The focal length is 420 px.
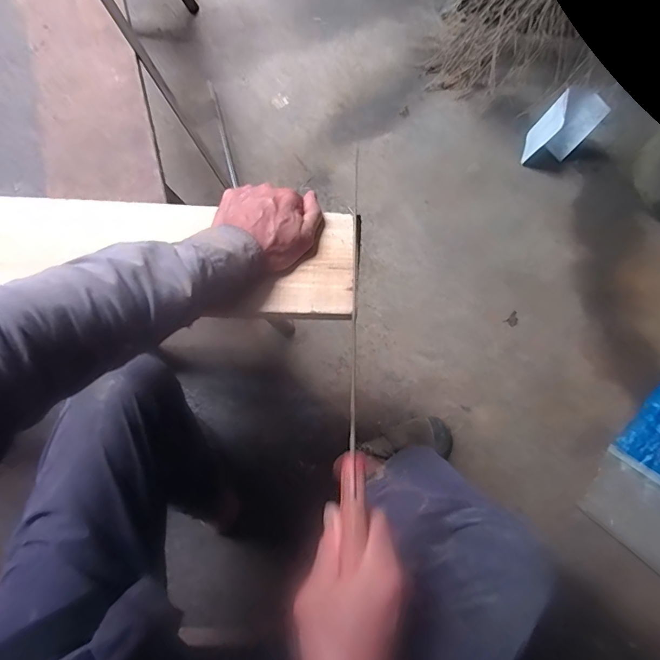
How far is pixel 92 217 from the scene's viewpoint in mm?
470

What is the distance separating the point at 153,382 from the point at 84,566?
0.581ft

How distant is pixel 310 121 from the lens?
1076mm

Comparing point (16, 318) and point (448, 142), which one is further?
point (448, 142)

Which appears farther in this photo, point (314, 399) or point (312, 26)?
point (312, 26)

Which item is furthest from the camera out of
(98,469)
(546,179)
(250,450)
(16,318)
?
(546,179)

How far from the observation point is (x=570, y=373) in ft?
2.949

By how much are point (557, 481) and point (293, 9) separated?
1359 millimetres

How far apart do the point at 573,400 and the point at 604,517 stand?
224 millimetres

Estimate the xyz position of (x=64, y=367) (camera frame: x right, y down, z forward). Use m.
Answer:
(-0.172, 0.024, 0.274)

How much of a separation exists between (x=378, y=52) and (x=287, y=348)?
0.874 metres

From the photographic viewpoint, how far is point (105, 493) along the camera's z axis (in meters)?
0.412

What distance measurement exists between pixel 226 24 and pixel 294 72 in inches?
9.98

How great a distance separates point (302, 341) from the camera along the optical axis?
0.924 m

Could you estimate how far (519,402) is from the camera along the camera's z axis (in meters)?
0.890

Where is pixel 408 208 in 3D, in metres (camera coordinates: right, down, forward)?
(0.187, -0.290, 1.014)

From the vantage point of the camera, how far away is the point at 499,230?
97.4cm

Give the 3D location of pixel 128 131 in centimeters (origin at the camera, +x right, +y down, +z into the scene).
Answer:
(-24.9, -24.5, 52.3)

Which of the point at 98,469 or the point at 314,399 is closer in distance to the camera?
the point at 98,469

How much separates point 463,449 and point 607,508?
0.920 feet

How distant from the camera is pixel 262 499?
0.833 m

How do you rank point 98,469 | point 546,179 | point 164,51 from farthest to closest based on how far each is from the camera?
point 164,51 → point 546,179 → point 98,469

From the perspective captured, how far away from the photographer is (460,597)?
379 millimetres
